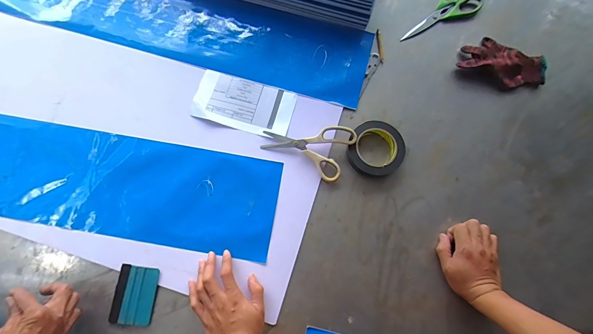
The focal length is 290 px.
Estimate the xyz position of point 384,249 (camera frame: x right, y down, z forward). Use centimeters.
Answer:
(17.0, 15.9, 56.2)

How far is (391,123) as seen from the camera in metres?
0.624

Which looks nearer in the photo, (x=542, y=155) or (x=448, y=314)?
(x=448, y=314)

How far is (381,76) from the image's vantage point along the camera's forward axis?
642 millimetres

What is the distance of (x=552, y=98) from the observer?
2.120 feet

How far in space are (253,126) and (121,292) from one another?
390 millimetres

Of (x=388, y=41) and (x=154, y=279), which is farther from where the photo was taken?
(x=388, y=41)

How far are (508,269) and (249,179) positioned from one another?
52.9cm

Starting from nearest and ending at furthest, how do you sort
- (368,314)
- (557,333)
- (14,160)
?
(557,333)
(368,314)
(14,160)

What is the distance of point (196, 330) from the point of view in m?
0.519

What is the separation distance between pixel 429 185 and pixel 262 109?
0.379 metres

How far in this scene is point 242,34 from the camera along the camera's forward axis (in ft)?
2.190

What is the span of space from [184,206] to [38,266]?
0.280m

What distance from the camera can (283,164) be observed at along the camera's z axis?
59.5cm

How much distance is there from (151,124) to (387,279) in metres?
0.565

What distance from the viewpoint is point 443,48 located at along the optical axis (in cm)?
65.5

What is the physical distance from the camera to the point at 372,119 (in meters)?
0.630

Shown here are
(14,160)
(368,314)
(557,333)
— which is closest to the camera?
(557,333)

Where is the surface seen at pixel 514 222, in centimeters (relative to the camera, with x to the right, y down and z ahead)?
(42.6, 10.9, 57.1)

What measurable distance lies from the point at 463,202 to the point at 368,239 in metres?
0.206

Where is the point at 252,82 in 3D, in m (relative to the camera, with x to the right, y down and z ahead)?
(-0.096, -0.184, 0.642)

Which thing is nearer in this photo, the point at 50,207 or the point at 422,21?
the point at 50,207

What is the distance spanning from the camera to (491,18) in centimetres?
76.3
